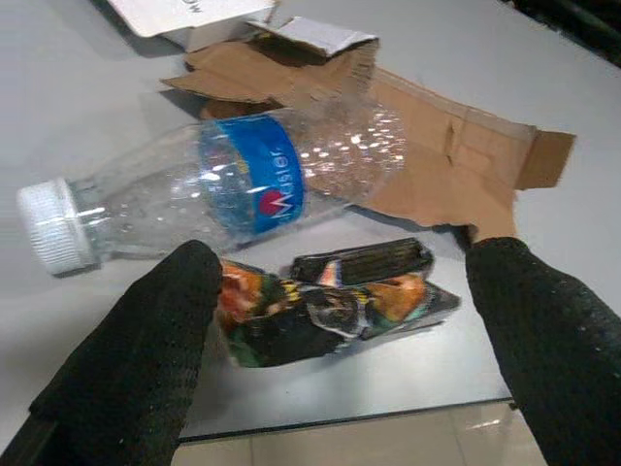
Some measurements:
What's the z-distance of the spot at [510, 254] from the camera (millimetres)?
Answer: Depth: 87 millimetres.
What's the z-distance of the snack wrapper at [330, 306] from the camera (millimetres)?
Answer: Depth: 128 millimetres.
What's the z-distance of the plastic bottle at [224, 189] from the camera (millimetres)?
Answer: Depth: 147 millimetres.
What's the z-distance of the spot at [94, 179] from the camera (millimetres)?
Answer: Depth: 140 millimetres.
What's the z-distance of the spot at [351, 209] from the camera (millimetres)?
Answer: Depth: 222 millimetres.
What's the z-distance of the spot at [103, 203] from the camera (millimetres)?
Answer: Depth: 133 millimetres.
